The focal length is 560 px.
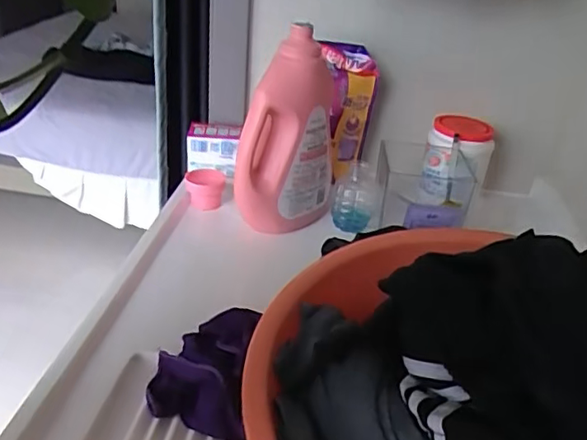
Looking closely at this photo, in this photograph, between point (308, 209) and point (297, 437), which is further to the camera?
point (308, 209)

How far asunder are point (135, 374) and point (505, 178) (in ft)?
2.663

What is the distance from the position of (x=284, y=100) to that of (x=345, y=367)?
37.9 cm

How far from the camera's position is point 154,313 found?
1012mm

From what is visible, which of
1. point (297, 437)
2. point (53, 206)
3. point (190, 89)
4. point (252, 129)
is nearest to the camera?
point (297, 437)

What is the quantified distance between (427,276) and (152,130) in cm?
154.7

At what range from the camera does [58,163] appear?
6.579 feet

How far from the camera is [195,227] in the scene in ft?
2.966

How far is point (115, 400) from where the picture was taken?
57.6 cm

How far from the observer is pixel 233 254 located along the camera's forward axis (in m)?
0.901

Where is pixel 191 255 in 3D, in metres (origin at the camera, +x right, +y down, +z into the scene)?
(-0.170, 0.058, 0.937)

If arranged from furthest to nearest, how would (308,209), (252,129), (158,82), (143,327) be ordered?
(158,82) → (143,327) → (308,209) → (252,129)

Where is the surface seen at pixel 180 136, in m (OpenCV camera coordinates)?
(-0.249, -0.184, 1.232)

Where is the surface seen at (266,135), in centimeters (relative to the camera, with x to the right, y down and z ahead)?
(-3.4, -10.8, 71.6)

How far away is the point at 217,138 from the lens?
0.854 meters

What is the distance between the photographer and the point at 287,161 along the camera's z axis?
2.419 ft

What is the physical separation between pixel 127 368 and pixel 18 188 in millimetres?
1765

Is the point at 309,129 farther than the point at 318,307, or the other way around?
the point at 309,129

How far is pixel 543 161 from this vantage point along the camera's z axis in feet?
3.375

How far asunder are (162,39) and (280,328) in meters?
0.884

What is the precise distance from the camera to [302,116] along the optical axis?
2.328 feet

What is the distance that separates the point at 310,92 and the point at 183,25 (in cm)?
51.9

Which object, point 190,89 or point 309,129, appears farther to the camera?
point 190,89
